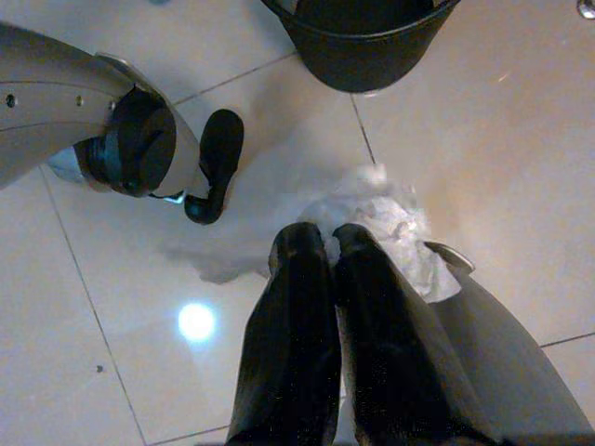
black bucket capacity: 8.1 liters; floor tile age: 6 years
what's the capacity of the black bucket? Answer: the black bucket's capacity is 8.1 liters.
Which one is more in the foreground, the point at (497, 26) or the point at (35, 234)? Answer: The point at (497, 26)
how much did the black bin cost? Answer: can't tell from the photo
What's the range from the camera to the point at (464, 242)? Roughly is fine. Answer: 600 mm
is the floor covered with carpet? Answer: no, it's tiled
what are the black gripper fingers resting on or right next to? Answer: the gripper's fingertips are right at a crumpled white wad on the tiled floor.
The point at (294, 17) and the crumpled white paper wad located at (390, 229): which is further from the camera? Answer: The point at (294, 17)
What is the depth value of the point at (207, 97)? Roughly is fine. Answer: 636 mm
